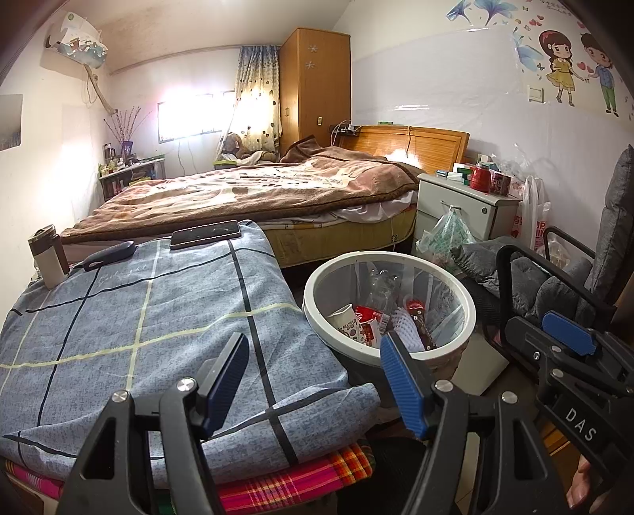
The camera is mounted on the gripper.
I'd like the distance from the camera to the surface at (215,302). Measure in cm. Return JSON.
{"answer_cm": 30.7}
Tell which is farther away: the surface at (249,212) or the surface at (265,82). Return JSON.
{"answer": "surface at (265,82)"}
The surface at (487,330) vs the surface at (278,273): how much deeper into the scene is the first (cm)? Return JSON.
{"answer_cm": 45.3}
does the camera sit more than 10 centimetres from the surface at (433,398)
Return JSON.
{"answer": false}
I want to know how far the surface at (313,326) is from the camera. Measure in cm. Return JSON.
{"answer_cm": 27.8}
